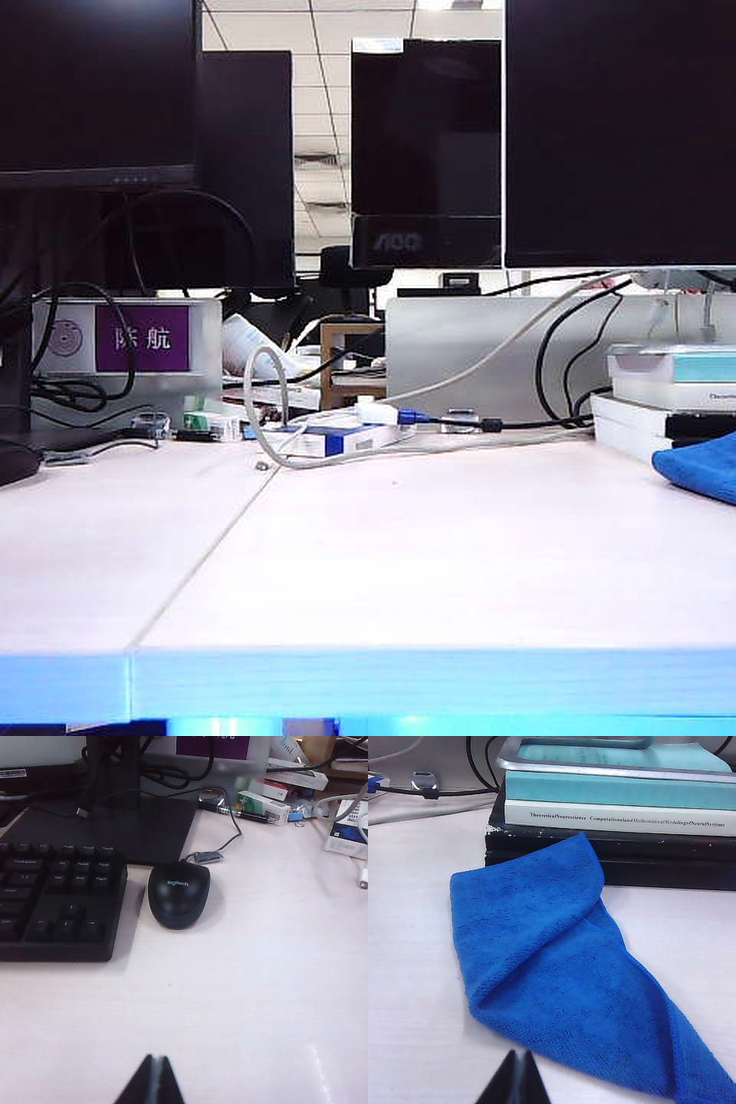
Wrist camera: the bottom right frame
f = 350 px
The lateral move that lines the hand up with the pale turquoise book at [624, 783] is 78 mm to the right.
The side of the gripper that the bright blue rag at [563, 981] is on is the right.
